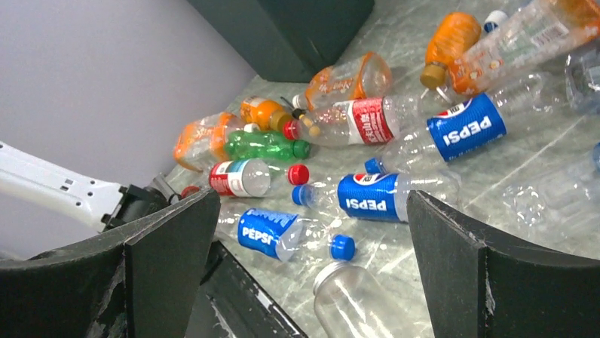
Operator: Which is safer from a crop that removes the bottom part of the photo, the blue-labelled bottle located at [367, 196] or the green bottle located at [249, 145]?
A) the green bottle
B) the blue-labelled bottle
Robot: A
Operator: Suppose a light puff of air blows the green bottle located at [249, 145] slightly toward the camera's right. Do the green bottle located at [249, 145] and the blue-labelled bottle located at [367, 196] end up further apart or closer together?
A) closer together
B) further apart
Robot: A
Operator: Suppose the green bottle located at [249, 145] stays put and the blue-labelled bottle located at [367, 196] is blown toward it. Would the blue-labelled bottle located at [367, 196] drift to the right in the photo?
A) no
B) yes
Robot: A
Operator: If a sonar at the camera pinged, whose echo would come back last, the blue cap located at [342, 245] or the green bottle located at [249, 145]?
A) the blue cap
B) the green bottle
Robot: B
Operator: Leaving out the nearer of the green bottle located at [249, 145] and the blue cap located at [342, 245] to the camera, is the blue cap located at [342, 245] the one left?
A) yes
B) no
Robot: B
